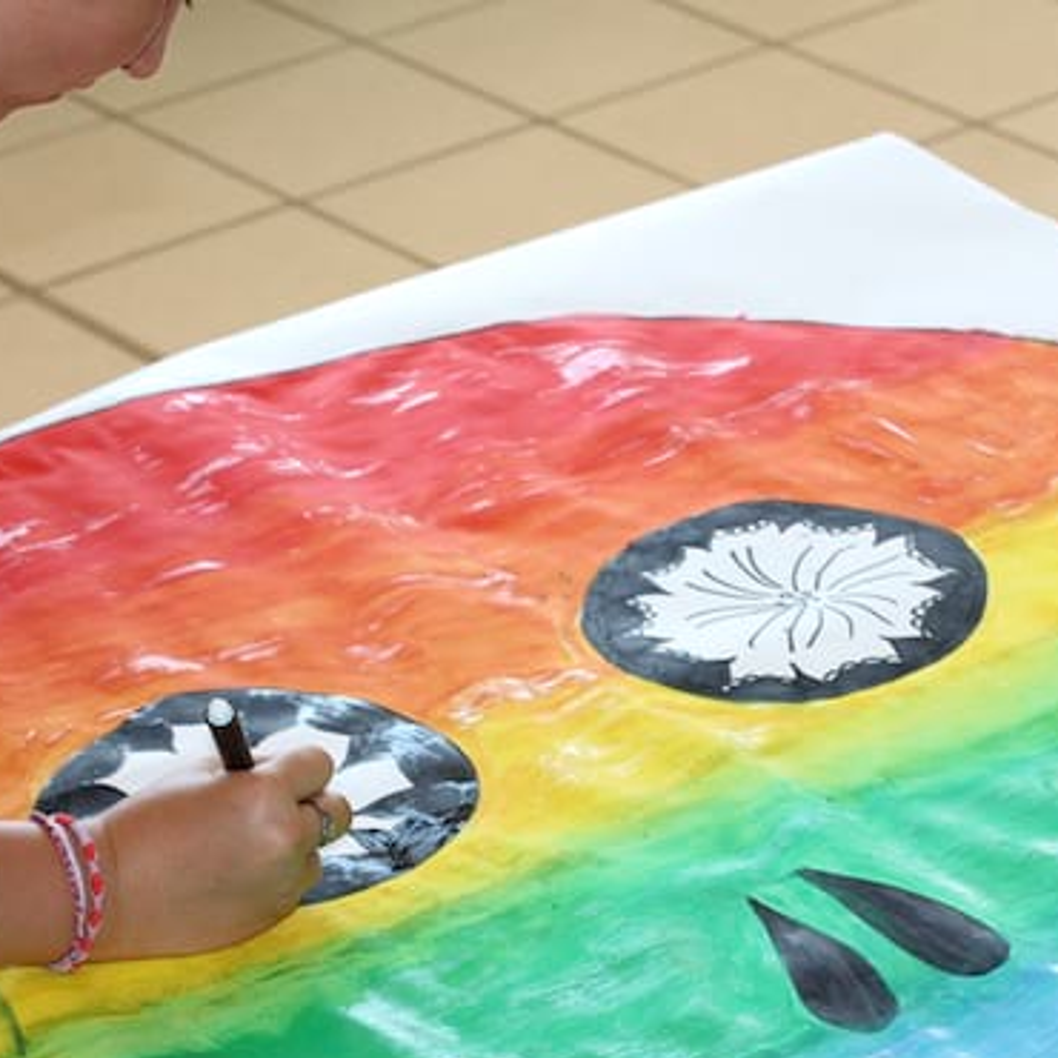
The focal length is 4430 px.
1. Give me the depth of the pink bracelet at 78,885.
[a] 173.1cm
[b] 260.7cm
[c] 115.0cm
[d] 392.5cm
a
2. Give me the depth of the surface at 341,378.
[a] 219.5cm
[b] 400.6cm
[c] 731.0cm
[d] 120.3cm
a
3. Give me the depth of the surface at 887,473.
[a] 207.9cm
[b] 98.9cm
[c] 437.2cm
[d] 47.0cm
a
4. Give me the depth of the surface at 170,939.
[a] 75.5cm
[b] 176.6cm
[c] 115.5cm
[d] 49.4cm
b
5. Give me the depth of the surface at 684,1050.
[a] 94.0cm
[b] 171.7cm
b
